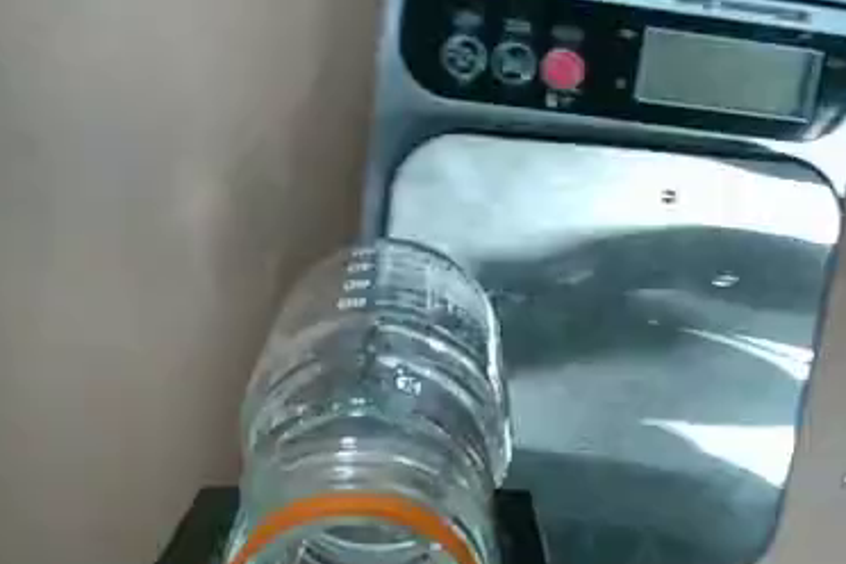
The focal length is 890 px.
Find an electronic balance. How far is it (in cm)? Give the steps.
Location: (617, 130)
Endpoints: (366, 222), (827, 292)
Size in the image = √((827 - 366)² + (292 - 222)²) = 466 px
True size ≈ 14.7 cm
Distance = focal length × true size / size in the image = 890 × 14.7 / 466 = 28.1 cm
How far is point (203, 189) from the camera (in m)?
0.275
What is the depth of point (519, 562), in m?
0.124
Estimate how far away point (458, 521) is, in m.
0.132
